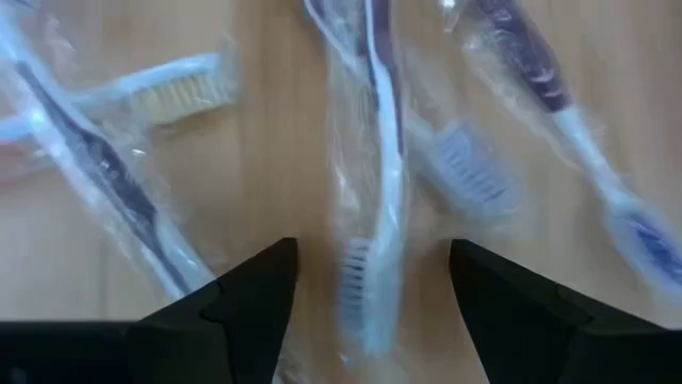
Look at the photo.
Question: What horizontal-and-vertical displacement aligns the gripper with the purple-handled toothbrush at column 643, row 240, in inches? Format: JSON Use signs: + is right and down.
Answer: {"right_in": 3.2, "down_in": -0.2}

